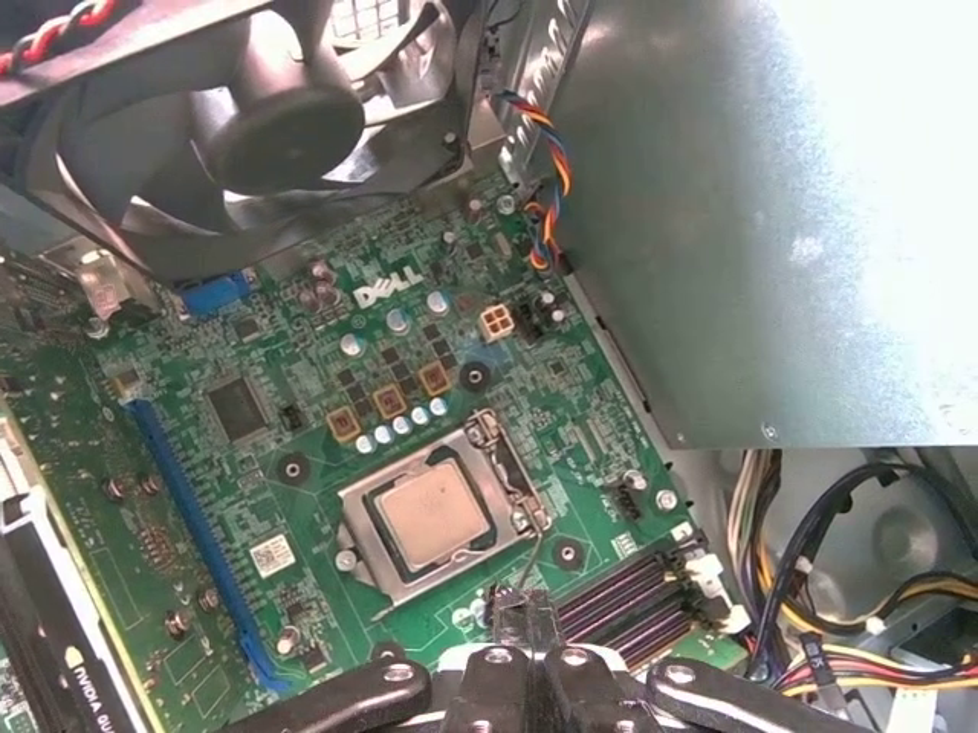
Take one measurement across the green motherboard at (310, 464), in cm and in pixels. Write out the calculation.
True size ≈ 18.0 cm
Endpoints: (86, 566), (595, 335)
Apparent size = √((595 - 86)² + (566 - 335)²) = 559 px
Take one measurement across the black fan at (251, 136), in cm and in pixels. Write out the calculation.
True size ≈ 9.3 cm
Endpoints: (61, 212), (479, 47)
Apparent size = √((479 - 61)² + (212 - 47)²) = 449 px
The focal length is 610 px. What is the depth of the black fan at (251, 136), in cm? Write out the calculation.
Depth = focal length · true size / apparent size = 610 · 9.3 / 449 = 12.6 cm
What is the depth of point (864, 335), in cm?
12.2
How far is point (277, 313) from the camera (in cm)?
22.6
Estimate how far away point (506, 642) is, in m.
0.12
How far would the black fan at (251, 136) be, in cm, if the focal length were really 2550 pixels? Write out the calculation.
Depth = focal length · true size / apparent size = 2550 · 9.3 / 449 = 52.8 cm
